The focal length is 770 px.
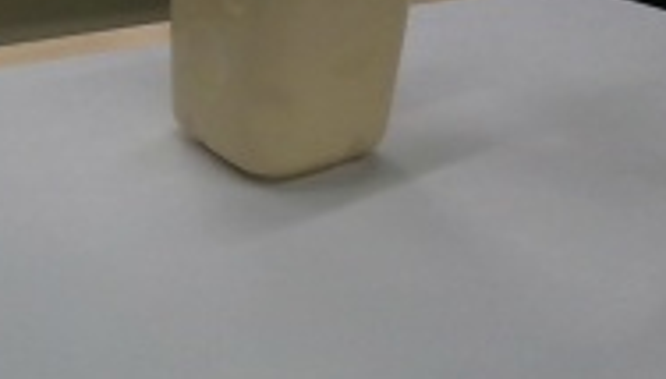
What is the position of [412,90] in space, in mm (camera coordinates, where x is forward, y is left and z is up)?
(455, -44, 55)

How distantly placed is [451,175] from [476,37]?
22.7 cm

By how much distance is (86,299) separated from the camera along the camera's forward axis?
9.57 inches

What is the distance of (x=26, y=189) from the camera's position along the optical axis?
0.302 meters

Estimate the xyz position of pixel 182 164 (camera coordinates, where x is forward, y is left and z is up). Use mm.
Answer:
(337, 67, 11)

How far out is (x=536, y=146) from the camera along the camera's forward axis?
402 millimetres

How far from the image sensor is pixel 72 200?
29.9 centimetres

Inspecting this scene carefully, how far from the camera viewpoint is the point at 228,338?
0.773ft

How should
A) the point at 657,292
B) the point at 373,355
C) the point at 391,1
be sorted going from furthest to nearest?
the point at 391,1, the point at 657,292, the point at 373,355

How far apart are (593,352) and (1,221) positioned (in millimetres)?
214

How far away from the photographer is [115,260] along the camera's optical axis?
0.266 metres

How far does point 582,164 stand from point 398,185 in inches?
3.98

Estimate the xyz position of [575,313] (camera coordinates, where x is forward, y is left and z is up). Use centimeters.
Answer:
(27.3, -8.3, -4.4)

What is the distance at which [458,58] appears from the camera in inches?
20.39

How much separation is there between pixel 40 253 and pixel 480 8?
0.457 m

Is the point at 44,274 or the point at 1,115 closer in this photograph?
the point at 44,274

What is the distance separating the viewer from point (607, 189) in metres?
0.367

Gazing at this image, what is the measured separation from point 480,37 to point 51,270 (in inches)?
15.21

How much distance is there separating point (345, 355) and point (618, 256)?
5.26 inches

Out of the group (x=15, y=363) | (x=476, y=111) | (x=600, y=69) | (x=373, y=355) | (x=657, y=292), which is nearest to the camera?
(x=15, y=363)

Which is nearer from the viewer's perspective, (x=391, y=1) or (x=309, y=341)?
(x=309, y=341)

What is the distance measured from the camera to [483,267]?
0.960 feet

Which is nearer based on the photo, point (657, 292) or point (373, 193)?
point (657, 292)
